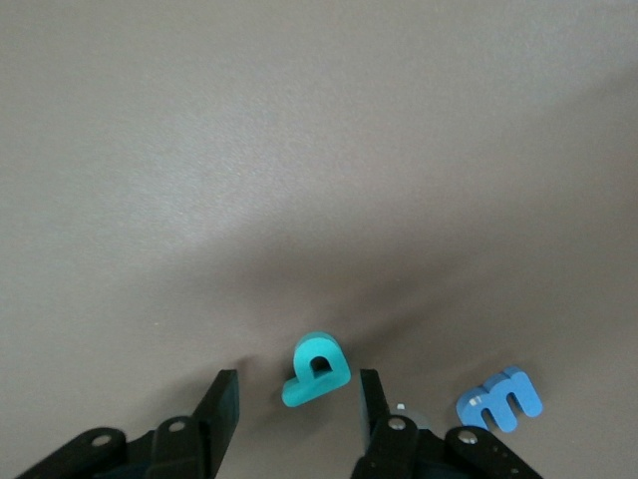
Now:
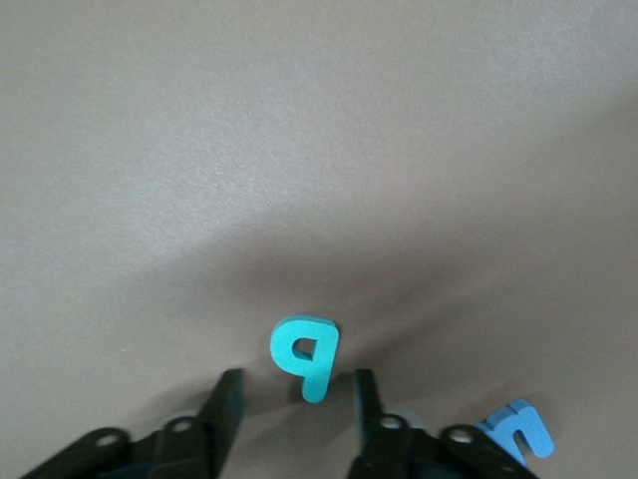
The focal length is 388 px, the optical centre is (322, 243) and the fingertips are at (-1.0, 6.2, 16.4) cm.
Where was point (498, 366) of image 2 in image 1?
[494, 337]
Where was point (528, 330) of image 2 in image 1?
[521, 306]
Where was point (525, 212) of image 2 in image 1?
[519, 198]
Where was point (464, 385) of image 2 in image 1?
[462, 356]
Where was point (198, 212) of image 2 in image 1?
[223, 198]
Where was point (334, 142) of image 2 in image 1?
[345, 134]
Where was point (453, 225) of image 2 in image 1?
[452, 210]
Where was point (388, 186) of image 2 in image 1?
[394, 174]
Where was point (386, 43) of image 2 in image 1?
[391, 44]
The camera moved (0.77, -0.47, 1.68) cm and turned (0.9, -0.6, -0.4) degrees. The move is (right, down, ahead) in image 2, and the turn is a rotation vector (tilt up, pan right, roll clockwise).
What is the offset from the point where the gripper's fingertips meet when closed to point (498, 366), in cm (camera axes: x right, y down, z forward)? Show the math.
In image 1: (494, 337)
Lens distortion: small
Corrected for the turn = (494, 337) rotated by (-0.9, 0.6, 0.4) degrees = (499, 345)
Shift in y = 345 - 366 = -21 px
Pixels from centre = 345 - 243 = 102 px
Depth = (focal length × move down - pixels from centre × move ahead) / shift = (388 × (-0.47) - 102 × 1.68) / (-21) = (-182.36 - 171.36) / (-21) = -353.72 / (-21) = 16.8 cm
Right of the camera = (x - centre x) × depth / focal length = (498 - 322) × 16.8 / 388 = 7.6 cm
Down from the camera = (y - centre y) × depth / focal length = (366 - 243) × 16.8 / 388 = 5.3 cm
From the fingertips = (right, down, depth) - fingertips = (7.6, 5.3, 16.8) - (-1.0, 6.2, 16.4) = (8.6, -0.9, 0.4) cm
If I closed now, would that point be between the fingertips? no
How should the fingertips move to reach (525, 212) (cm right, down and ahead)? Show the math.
In image 1: (519, 198)
Lens distortion: small
Corrected for the turn = (519, 198) rotated by (-0.9, 0.6, 0.4) degrees = (524, 205)
Shift in y = 205 - 212 = -7 px, too small to triangulate
Estimated depth ≈ 16.3 cm
Right of the camera = (x - centre x) × depth / focal length = (525 - 322) × 16.3 / 388 = 8.5 cm
Down from the camera = (y - centre y) × depth / focal length = (212 - 243) × 16.3 / 388 = -1.3 cm
From the fingertips = (right, down, depth) - fingertips = (8.5, -1.3, 16.3) - (-1.0, 6.2, 16.4) = (9.5, -7.5, -0.1) cm
If I closed now, would that point be between the fingertips? no
